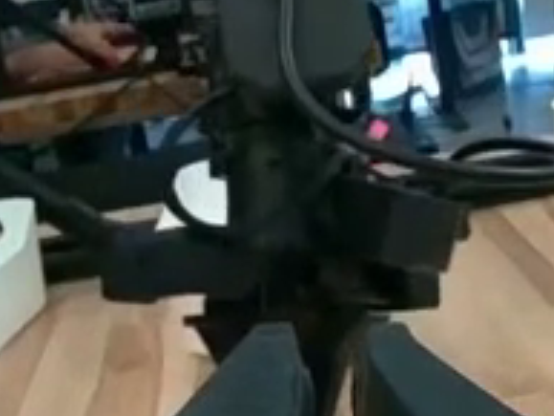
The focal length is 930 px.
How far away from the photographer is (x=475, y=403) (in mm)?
84

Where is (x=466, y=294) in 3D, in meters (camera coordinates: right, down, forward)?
(0.123, 0.056, 0.615)

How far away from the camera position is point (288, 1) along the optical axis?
35.7 cm

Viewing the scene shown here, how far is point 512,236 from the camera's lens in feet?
2.293

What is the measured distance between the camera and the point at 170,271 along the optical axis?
368 mm

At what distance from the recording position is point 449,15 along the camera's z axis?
12.059 ft

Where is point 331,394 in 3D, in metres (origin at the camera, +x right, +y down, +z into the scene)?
(0.025, 0.085, 0.428)

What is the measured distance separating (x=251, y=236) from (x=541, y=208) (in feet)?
1.407

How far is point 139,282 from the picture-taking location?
37.5 cm

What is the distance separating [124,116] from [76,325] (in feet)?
3.645

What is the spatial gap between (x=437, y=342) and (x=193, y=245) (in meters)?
0.239

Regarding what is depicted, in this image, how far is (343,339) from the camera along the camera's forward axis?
16.58 inches

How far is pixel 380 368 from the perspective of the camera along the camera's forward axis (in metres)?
0.093

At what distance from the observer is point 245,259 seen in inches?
14.62

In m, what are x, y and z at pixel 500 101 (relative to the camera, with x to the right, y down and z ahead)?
(0.848, -0.403, 3.587)
